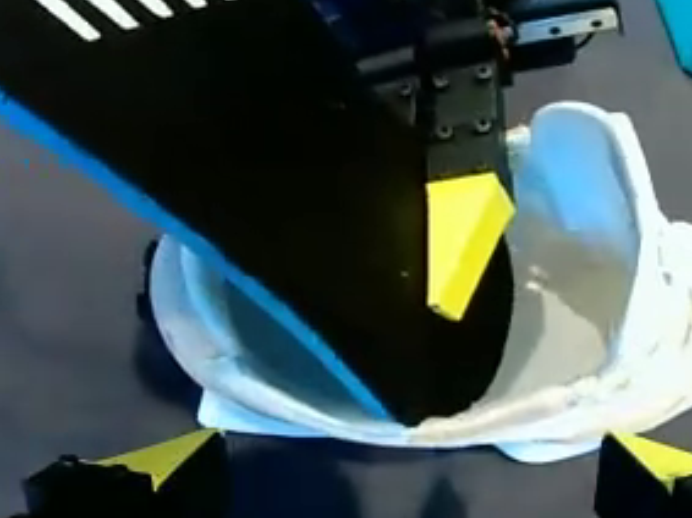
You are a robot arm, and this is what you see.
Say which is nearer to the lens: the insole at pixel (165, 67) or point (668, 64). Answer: The insole at pixel (165, 67).
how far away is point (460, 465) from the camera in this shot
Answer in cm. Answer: 22.7 cm.
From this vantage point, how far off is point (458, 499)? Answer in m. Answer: 0.222 m.
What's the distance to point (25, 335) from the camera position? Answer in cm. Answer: 23.0 cm.
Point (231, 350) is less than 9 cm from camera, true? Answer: No.
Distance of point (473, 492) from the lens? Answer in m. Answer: 0.223 m.
